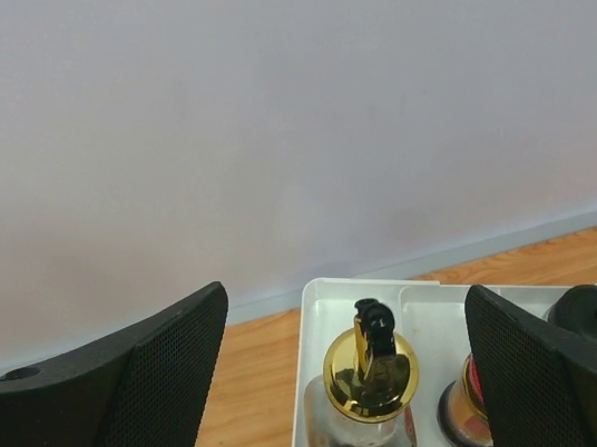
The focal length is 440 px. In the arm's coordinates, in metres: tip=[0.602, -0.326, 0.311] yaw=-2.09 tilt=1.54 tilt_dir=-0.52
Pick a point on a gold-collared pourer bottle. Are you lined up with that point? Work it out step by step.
Gold-collared pourer bottle: pixel (361, 440)
Spot straight below the gripper: (344, 331)
Error right in the image ≈ 0.009 m
Error up in the image ≈ -0.026 m
Image right, in the arm's axes = (cos(yaw), sin(yaw)) = (cos(-2.09), sin(-2.09)) = (-0.496, -0.868)
Image up, in the arm's axes = (-sin(yaw), cos(yaw)) = (0.868, -0.496)
Move = error right × image right + error up × image up = 0.009 × (-0.496, -0.868) + (-0.026) × (0.868, -0.496) = (-0.027, 0.005) m
Target = tip + move = (0.602, -0.326) + (-0.027, 0.005) = (0.575, -0.321) m
Distance to move = √((-0.027)² + 0.005²) = 0.027 m
Lined up (within 0.02 m)? 0.027 ≥ 0.02, so no
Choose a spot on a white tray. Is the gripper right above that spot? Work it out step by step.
White tray: pixel (428, 309)
Spot straight below the gripper: (344, 331)
Error right in the image ≈ 0.090 m
Error up in the image ≈ 0.154 m
Image right, in the arm's axes = (cos(yaw), sin(yaw)) = (cos(-2.09), sin(-2.09)) = (-0.496, -0.868)
Image up, in the arm's axes = (-sin(yaw), cos(yaw)) = (0.868, -0.496)
Move = error right × image right + error up × image up = 0.090 × (-0.496, -0.868) + 0.154 × (0.868, -0.496) = (0.089, -0.155) m
Target = tip + move = (0.602, -0.326) + (0.089, -0.155) = (0.691, -0.481) m
Distance to move = √(0.089² + (-0.155)²) = 0.179 m
Lined up (within 0.02 m)? 0.179 ≥ 0.02, so no
